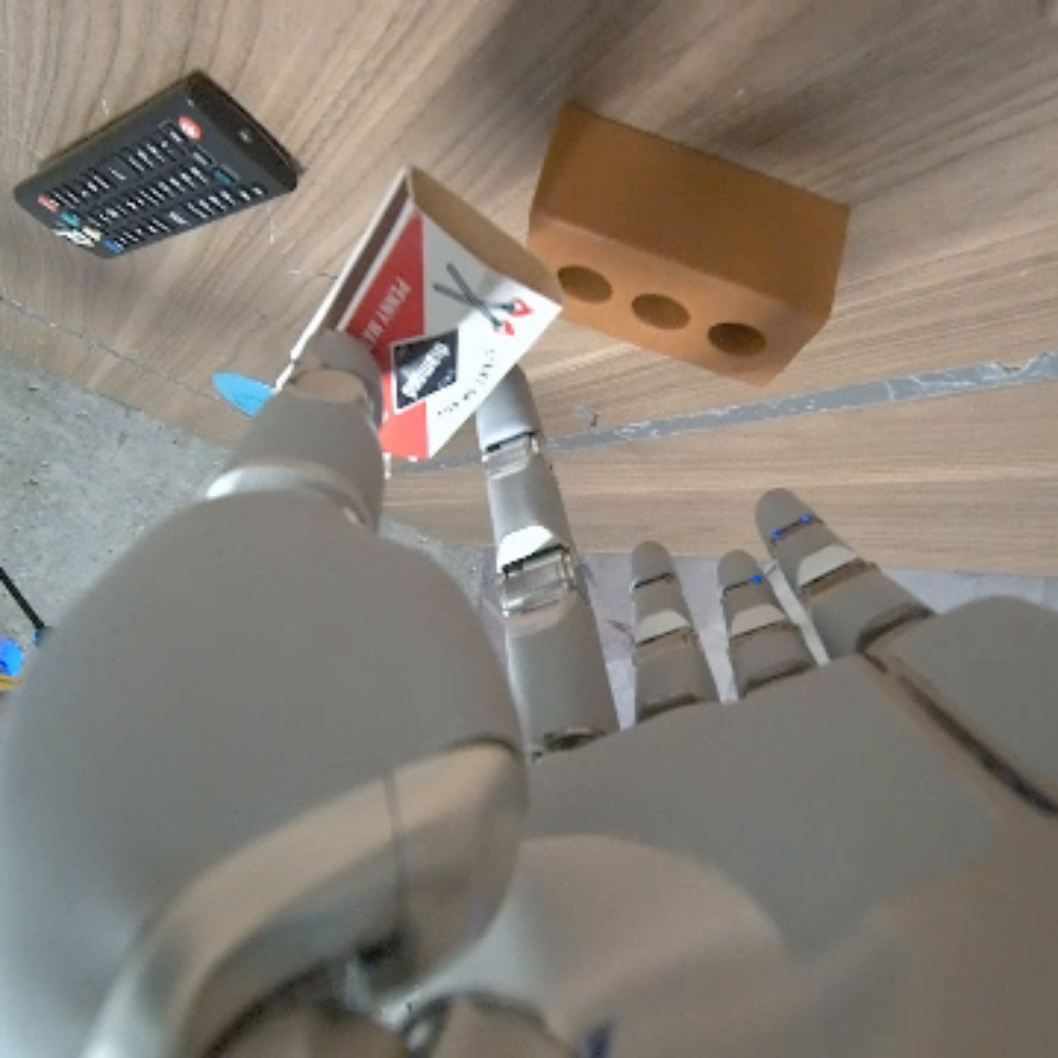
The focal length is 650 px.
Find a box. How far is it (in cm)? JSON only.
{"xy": [427, 318], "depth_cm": 12.5}
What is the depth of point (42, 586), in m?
0.75
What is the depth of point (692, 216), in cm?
20.5
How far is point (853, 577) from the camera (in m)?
0.13
